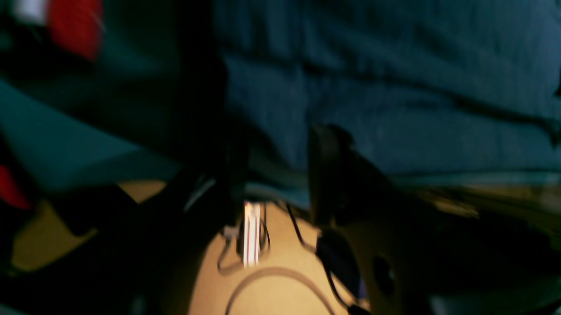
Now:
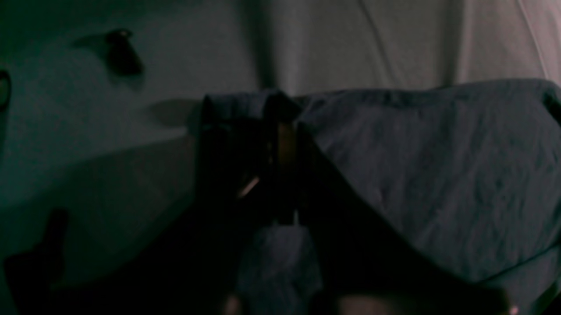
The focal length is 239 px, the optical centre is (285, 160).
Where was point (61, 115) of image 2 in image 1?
out of view
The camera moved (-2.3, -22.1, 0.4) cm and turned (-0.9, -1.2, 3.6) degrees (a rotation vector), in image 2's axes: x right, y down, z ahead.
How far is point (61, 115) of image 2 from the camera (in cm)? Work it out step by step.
Same point in image 1: out of view, so can't triangulate
Estimated depth ≈ 8.4 cm
